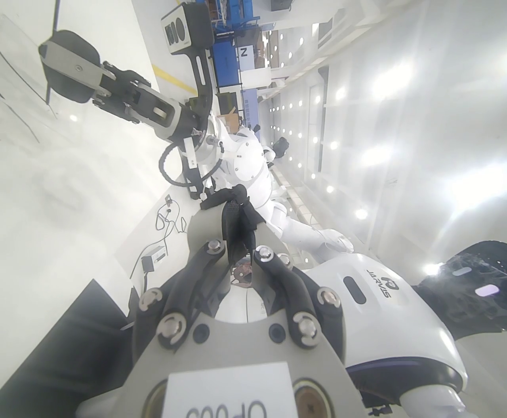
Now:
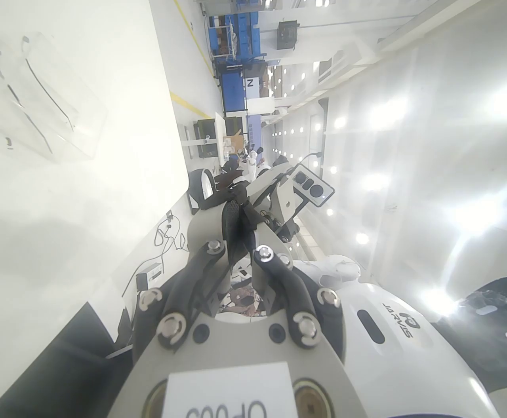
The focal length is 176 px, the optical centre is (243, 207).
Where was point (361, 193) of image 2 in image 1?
[361, 168]
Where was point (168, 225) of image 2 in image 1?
[168, 210]
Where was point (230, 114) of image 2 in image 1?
[223, 89]
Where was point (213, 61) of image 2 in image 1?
[201, 29]
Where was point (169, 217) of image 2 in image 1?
[168, 201]
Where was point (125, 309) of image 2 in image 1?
[133, 288]
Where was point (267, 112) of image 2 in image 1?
[263, 85]
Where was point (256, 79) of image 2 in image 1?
[250, 47]
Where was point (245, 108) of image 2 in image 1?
[240, 82]
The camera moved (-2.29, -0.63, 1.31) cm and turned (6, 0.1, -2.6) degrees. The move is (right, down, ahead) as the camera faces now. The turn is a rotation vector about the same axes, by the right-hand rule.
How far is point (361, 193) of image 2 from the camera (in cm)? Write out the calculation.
Match in image 1: (361, 168)
Lens distortion: small
With the camera's turn undone = (361, 168) rotated by (-6, -0.1, 2.6) degrees = (360, 192)
Parallax in x = 360 - 361 = -1 px, too small to triangulate
Estimated depth ≈ 468.8 cm
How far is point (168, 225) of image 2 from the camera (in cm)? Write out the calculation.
Match in image 1: (168, 210)
Lens distortion: small
With the camera's turn undone = (168, 210) rotated by (-6, -0.1, 2.6) degrees = (167, 225)
Parallax in x = 167 - 168 = -1 px, too small to triangulate
Estimated depth ≈ 188.9 cm
